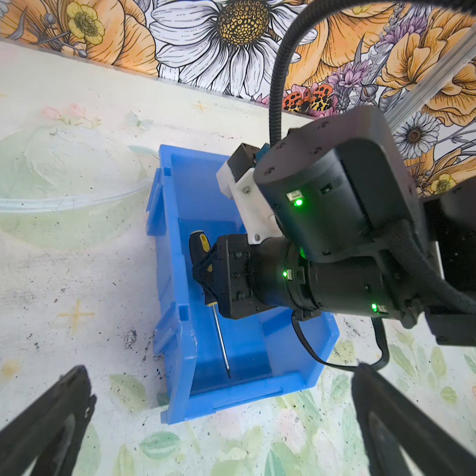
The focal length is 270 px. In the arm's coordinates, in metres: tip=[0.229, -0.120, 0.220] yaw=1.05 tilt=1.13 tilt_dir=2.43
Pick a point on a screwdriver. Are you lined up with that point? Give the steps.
Screwdriver: pixel (199, 242)
Going straight down, the gripper lands at: (139, 417)
Offset right in the picture ≈ 0.033 m
Offset up in the picture ≈ 0.156 m
Picture right, in the arm's axes = (cos(yaw), sin(yaw)) = (cos(1.05), sin(1.05)) = (0.498, 0.867)
Picture up, in the arm's axes = (-sin(yaw), cos(yaw)) = (-0.867, 0.498)
Move = offset right · picture right + offset up · picture up = 0.033 · (0.498, 0.867) + 0.156 · (-0.867, 0.498) = (-0.119, 0.106) m
Target = tip + move = (0.229, -0.120) + (-0.119, 0.106) = (0.110, -0.014) m
Distance to move = √((-0.119)² + 0.106²) = 0.159 m
Lined up (within 0.02 m)? 0.159 ≥ 0.02, so no
